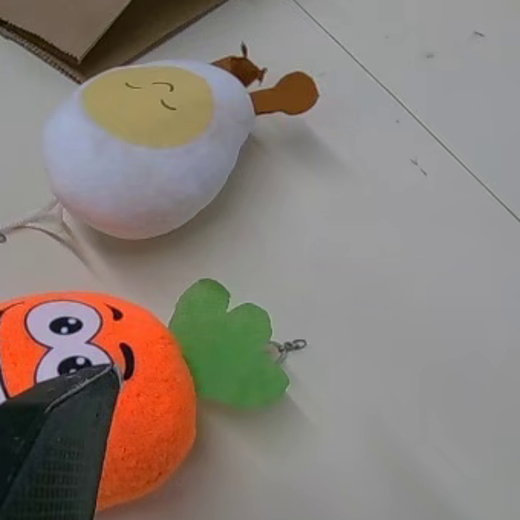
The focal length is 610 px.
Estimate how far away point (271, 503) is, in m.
0.189
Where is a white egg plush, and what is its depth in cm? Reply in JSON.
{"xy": [143, 146], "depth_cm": 21.3}
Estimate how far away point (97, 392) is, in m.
0.093
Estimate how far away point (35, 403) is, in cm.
7.7
